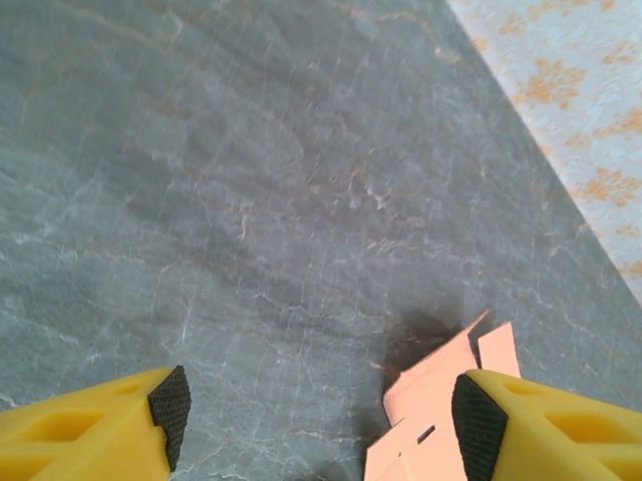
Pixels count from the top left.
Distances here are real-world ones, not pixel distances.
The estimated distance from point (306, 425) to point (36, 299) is 16.4 centimetres.
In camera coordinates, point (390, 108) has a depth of 31.3 centimetres.
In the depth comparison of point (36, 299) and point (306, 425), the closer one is point (36, 299).
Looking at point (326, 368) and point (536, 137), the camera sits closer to point (326, 368).
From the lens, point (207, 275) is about 22.1 centimetres away.
